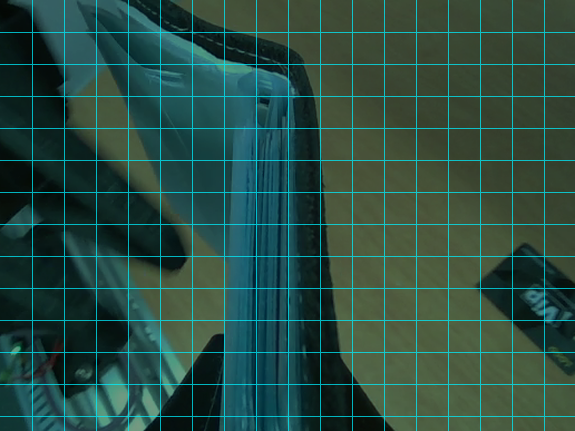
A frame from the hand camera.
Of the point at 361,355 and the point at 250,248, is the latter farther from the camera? No
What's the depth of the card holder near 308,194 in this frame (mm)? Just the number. 70
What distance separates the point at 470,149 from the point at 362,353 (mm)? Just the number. 198
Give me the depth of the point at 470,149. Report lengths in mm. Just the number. 388
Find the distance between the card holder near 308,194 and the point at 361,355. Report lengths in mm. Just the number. 322
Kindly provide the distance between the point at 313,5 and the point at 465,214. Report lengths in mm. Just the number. 289
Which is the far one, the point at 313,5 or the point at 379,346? point at 313,5
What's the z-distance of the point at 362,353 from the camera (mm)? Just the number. 365
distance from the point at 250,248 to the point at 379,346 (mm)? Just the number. 318
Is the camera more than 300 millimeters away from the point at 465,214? Yes
